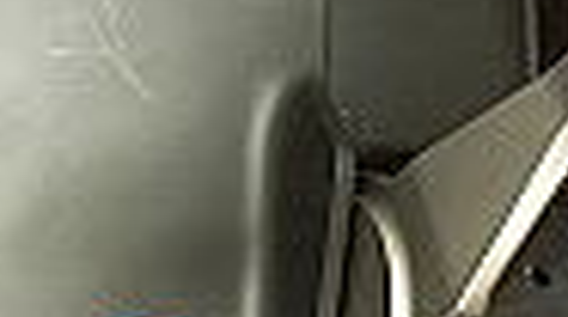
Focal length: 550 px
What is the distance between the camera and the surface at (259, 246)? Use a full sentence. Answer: In this image, the depth of the surface at (259, 246) is roughly 11.8 in.
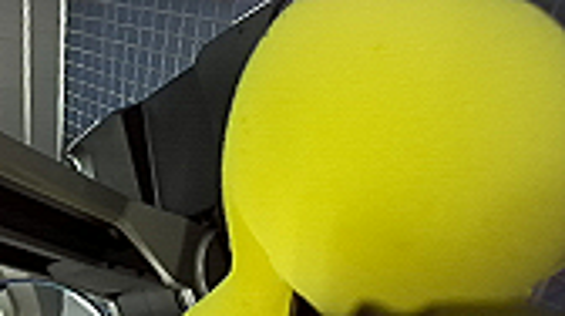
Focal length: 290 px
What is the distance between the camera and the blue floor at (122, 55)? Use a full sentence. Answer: In this image, the depth of the blue floor at (122, 55) is roughly 34.2 in.
